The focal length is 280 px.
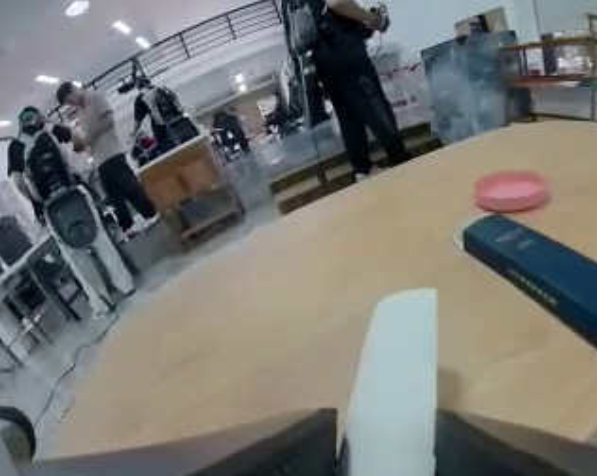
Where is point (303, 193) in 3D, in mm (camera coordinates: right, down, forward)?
(29, -330, 2166)

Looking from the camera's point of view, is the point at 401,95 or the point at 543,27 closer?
the point at 543,27

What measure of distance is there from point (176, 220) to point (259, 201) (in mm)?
761

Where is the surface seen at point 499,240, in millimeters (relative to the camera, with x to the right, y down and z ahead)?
(152, -1, 183)

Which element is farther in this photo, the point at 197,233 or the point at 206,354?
the point at 197,233

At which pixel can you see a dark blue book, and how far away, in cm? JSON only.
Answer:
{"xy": [569, 286], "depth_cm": 11.7}

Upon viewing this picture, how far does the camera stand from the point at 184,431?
7.69 inches

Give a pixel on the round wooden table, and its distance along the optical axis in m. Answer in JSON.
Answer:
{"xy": [267, 297], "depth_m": 0.308}

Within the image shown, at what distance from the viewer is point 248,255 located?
17.23 inches

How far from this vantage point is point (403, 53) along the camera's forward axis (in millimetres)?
2657

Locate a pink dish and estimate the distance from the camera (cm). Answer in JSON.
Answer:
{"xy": [512, 193], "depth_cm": 25.4}

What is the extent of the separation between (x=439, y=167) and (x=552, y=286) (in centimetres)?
35.1

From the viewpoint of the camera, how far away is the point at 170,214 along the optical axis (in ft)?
8.264

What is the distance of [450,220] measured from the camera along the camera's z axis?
27.9 centimetres

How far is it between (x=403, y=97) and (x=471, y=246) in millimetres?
2639

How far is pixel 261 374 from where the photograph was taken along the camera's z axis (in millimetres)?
211

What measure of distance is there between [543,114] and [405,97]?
1.220m

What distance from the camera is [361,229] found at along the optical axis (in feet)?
1.140

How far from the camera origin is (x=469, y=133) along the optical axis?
5.594 ft

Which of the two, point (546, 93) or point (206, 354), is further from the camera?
point (546, 93)
